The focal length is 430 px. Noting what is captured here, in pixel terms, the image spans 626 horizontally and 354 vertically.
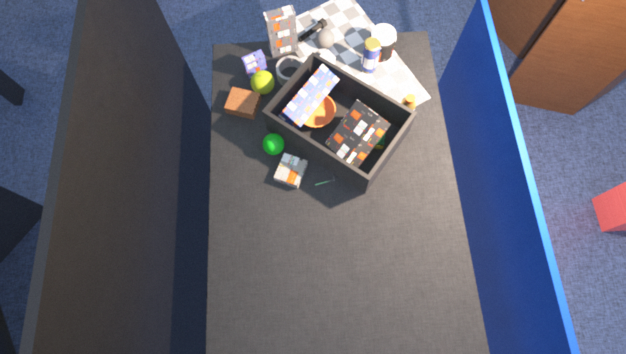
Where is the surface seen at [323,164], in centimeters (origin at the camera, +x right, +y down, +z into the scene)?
(3.3, -3.8, 131.5)

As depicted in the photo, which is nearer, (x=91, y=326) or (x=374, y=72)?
(x=91, y=326)

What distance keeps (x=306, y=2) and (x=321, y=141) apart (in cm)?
133.8

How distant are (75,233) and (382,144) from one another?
2.841 ft

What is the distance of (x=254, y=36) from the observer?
2305mm

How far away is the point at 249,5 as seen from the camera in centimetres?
238.0

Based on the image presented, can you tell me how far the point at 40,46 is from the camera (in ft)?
7.573

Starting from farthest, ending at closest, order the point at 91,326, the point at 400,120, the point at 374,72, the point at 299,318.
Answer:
1. the point at 374,72
2. the point at 400,120
3. the point at 299,318
4. the point at 91,326

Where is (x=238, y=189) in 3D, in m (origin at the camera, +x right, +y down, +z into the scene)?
(-0.229, 0.038, 1.310)

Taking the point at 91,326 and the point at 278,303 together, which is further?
the point at 278,303

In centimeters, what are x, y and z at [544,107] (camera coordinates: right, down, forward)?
(114.1, -34.4, 209.8)

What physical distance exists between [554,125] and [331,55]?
1.307 metres

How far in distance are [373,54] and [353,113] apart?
0.229m

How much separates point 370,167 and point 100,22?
81.7cm

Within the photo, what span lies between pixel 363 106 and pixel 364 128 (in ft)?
0.228

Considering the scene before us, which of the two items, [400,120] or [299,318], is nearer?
[299,318]

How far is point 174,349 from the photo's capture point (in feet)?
4.160

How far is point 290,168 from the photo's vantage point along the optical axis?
4.265ft

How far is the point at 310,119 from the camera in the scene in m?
1.382

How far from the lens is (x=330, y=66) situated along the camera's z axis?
4.345 ft

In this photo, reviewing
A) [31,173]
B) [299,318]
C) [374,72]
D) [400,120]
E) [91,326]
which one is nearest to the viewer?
[91,326]

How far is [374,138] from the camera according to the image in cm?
124.3

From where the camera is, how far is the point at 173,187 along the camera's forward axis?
4.461 feet
